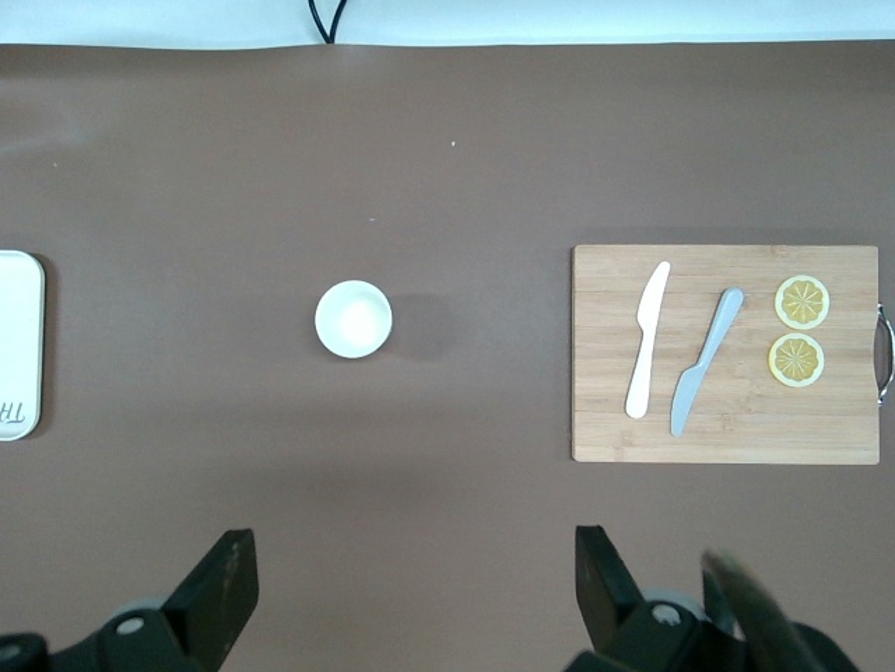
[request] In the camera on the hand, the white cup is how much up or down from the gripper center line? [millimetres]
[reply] 33 millimetres up.
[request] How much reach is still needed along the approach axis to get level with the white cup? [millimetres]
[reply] 410 millimetres.
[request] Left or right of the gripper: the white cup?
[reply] Left.
